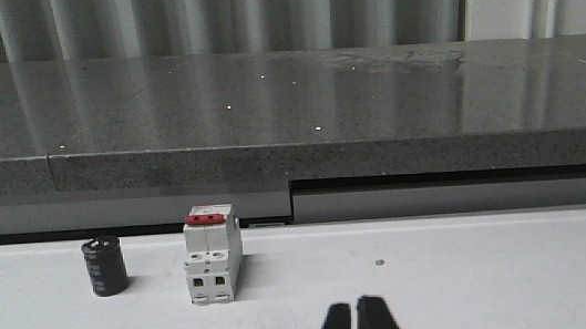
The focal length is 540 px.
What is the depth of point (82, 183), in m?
0.548
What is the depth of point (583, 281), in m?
0.477
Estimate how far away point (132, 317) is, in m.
0.454
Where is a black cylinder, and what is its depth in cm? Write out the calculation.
Pixel: (102, 255)
Edge pixels: (97, 237), (114, 293)
Size in the image = sqrt((114 - 97)^2 + (293 - 237)^2) = 59 px
Real size ≈ 5.2 cm
Depth = focal length * real size / size in the image = 540 * 5.2 / 59 = 47.6 cm
